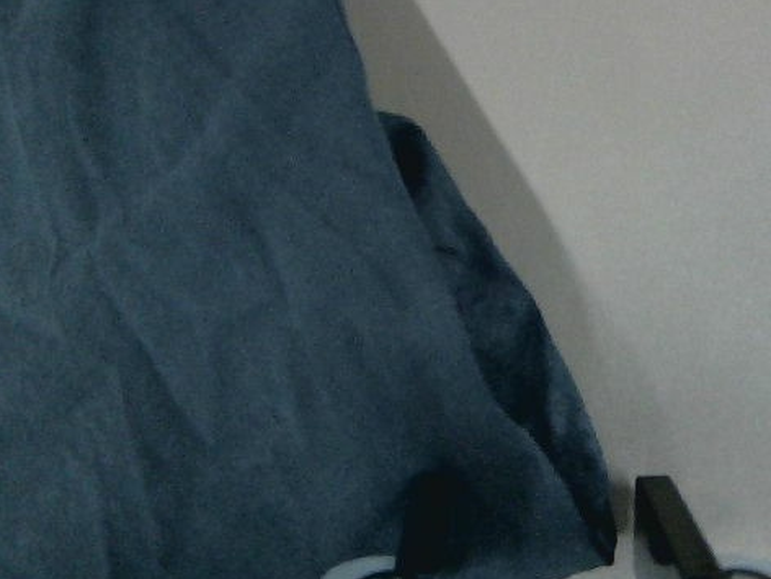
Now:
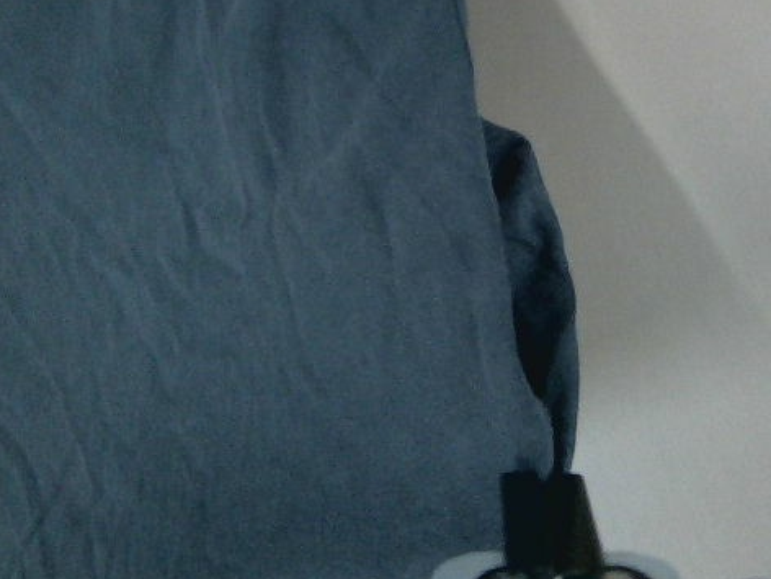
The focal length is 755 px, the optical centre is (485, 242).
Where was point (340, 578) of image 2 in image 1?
out of view
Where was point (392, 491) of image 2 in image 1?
out of view
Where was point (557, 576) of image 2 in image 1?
on the gripper
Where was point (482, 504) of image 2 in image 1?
out of view
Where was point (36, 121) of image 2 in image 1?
out of view
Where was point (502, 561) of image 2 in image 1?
on the gripper
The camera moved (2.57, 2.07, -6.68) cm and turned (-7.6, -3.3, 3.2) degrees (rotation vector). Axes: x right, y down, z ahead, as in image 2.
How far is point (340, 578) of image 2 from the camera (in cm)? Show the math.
In image 1: out of view, so can't triangulate
Estimated depth ≈ 20.4 cm
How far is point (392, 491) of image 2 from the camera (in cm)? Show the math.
In image 1: out of view, so can't triangulate
Estimated depth ≈ 20.1 cm
